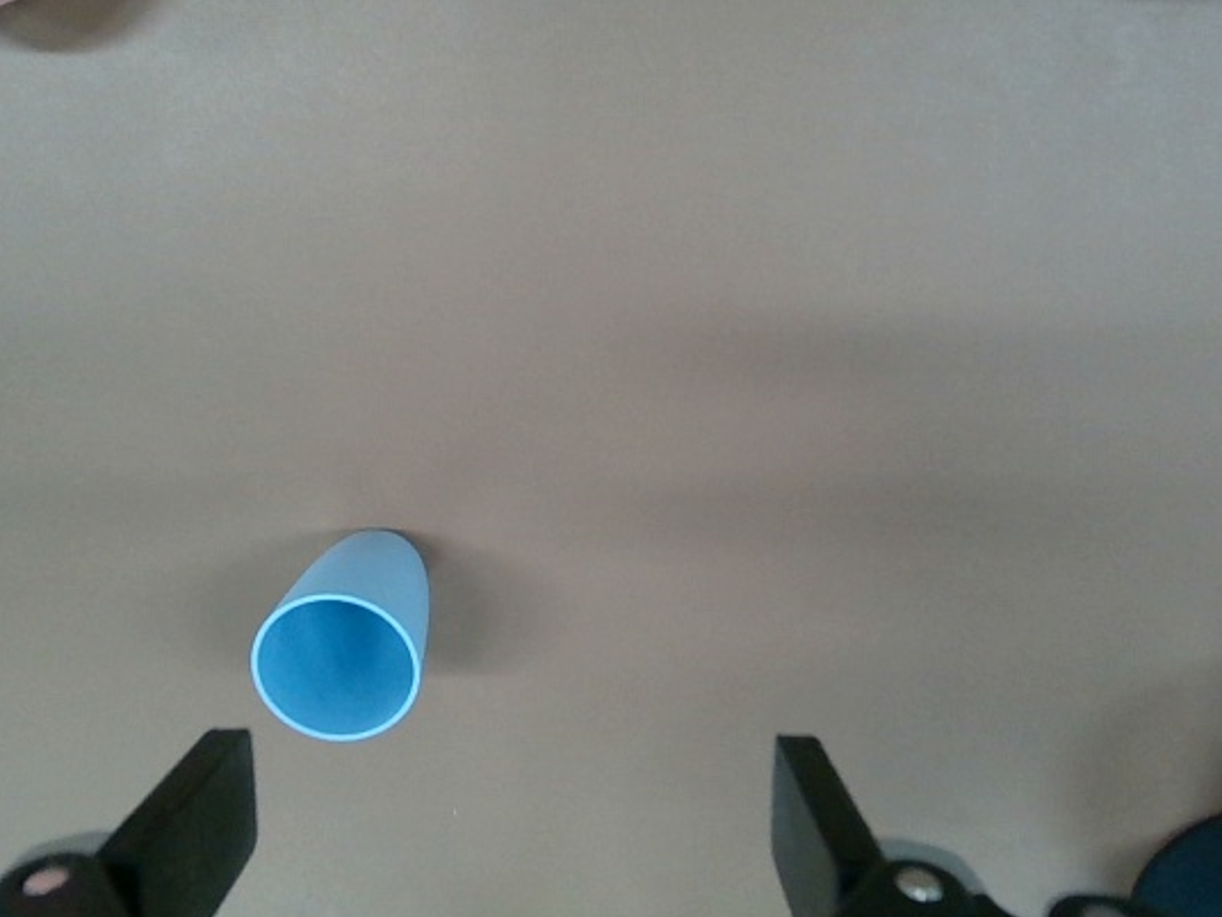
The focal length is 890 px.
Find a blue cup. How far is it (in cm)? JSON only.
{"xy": [338, 648], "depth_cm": 47.7}
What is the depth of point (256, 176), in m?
0.44
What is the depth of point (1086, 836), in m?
0.58
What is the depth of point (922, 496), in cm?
50.6
